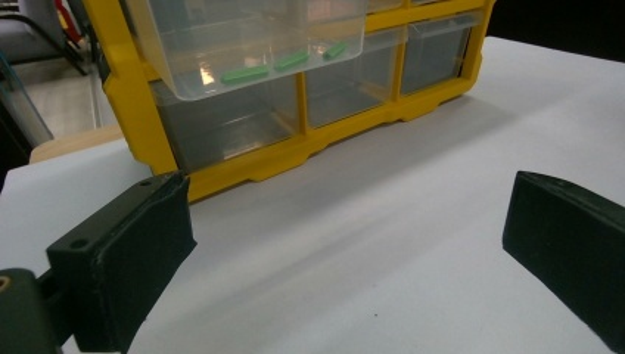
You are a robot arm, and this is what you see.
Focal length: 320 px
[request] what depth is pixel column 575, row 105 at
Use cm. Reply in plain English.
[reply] 39.6 centimetres from the camera.
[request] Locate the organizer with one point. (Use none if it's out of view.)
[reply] column 295, row 148
